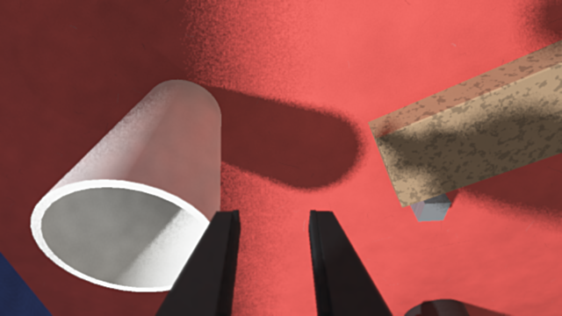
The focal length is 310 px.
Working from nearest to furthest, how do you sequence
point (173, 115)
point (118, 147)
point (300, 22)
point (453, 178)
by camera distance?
point (118, 147), point (173, 115), point (300, 22), point (453, 178)

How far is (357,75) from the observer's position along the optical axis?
0.607ft

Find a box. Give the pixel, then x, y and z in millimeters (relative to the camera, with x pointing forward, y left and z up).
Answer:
[474, 128], at (187, -118, 18)

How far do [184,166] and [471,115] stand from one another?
0.165m

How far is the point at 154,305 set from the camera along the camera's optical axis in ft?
1.110

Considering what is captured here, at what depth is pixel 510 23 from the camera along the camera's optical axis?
0.170 metres

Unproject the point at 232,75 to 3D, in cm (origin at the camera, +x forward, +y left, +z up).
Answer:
(18.1, 2.9, 4.9)

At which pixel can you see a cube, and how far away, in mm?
(431, 208), 231 mm

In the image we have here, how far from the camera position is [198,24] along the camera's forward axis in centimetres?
16.3

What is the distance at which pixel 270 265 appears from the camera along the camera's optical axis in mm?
301

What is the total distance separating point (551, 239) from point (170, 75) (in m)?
0.365

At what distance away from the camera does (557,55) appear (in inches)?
6.67

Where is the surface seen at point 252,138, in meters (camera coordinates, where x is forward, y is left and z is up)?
(0.209, 0.019, 0.013)

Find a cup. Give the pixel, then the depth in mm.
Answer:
(134, 221), 155 mm

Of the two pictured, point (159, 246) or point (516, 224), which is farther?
point (516, 224)

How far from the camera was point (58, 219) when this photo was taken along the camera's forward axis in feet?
0.392

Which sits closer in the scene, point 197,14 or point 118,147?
point 118,147

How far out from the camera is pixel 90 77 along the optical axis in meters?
0.178

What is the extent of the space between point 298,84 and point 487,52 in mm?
112

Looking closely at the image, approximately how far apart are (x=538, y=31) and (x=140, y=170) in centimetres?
21.8
